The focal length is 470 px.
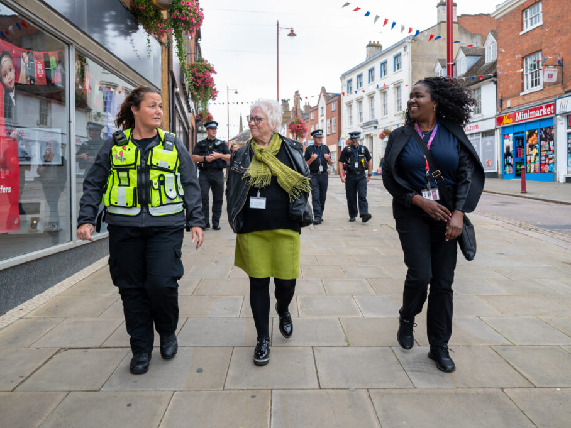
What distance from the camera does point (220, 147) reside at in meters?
8.45

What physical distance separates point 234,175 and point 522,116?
24.4m

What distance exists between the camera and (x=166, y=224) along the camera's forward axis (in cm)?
284

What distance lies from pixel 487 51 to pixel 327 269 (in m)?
27.9

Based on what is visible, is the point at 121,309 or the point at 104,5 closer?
the point at 121,309

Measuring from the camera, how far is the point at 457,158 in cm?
293

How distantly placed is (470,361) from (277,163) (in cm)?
177

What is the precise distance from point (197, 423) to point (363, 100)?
4290 cm

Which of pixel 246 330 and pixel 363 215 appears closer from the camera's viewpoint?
pixel 246 330

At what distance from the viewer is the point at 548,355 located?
308 cm

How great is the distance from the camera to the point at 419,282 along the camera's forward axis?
9.71 feet

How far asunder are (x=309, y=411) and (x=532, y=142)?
24383 millimetres

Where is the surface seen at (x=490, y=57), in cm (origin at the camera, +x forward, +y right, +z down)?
(2835, 1226, -939)

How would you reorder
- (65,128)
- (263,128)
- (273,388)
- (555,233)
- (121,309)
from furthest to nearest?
(555,233) > (65,128) > (121,309) > (263,128) > (273,388)

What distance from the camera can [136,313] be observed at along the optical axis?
9.52ft

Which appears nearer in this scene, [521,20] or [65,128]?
[65,128]

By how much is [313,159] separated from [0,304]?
637 centimetres

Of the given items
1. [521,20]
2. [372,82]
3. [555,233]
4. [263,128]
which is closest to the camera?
[263,128]

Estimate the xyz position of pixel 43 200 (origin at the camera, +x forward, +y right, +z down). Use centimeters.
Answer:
(495, -258, -14)

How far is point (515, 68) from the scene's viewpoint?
24.0 m

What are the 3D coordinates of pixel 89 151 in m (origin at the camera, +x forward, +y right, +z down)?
(6.24, -2.63, -0.84)

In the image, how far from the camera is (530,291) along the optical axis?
4.62 meters

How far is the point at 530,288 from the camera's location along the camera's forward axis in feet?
15.5
